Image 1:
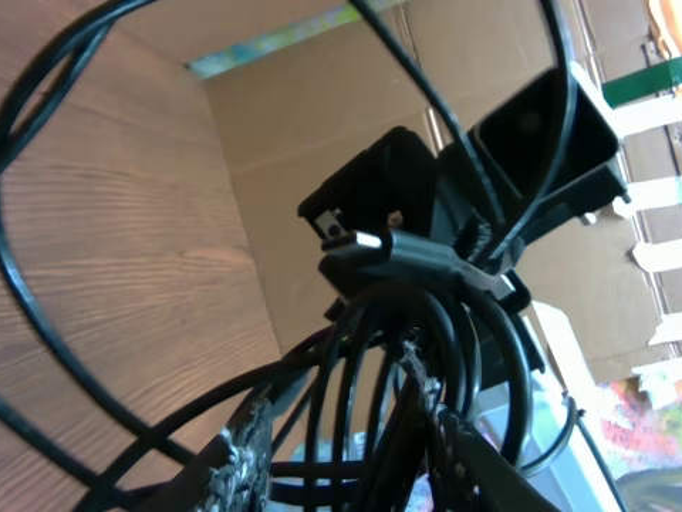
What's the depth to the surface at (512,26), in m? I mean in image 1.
0.86
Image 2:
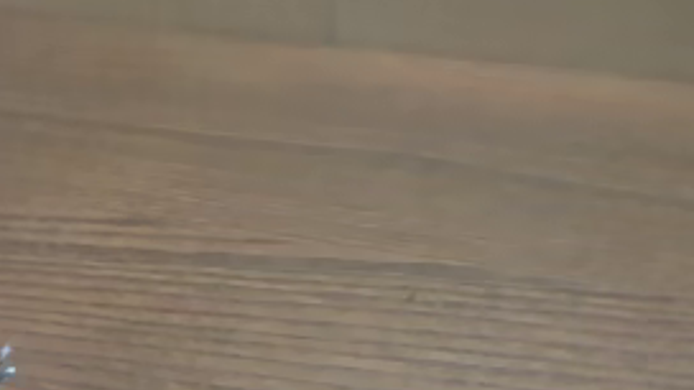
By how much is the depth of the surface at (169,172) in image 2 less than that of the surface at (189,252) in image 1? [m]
0.28
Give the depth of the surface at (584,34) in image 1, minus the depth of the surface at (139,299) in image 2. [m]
0.43
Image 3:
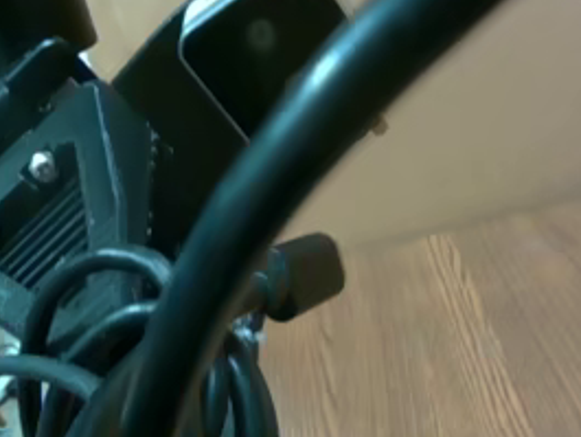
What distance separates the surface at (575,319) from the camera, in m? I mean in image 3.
0.74
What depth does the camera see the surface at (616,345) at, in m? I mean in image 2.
0.37
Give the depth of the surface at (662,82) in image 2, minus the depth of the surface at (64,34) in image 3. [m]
0.35
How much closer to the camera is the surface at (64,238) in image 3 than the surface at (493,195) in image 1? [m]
0.04
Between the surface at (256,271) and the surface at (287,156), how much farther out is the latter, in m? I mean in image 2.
0.09
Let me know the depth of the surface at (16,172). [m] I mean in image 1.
0.49
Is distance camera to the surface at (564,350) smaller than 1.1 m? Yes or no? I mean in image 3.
Yes
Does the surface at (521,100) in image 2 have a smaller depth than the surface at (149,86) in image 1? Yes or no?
Yes
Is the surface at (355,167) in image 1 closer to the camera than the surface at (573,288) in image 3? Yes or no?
Yes
